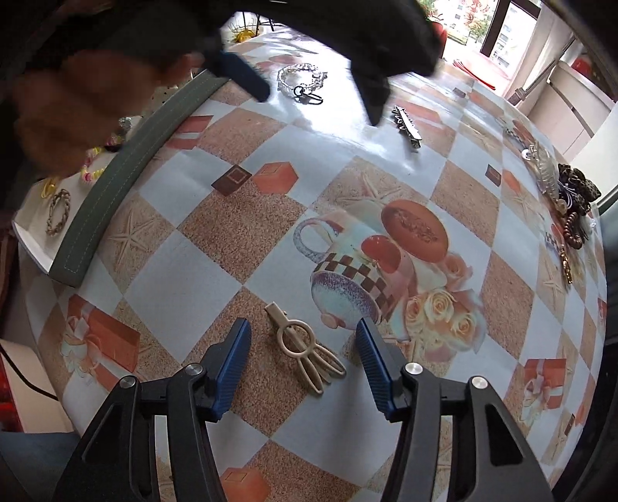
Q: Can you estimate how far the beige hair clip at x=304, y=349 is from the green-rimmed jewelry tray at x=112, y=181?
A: About 7.6 in.
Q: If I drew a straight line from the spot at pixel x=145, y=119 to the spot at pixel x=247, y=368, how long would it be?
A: Estimated: 10.2 in.
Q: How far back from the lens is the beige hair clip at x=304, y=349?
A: About 4.7 in.
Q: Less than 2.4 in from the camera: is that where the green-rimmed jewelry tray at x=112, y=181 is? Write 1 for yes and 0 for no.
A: 0
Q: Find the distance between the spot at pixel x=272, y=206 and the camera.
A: Somewhere near 6.1 in.
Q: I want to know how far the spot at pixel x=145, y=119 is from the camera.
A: That's 7.0 in.
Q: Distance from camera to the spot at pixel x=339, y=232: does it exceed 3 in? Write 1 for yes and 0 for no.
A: 1
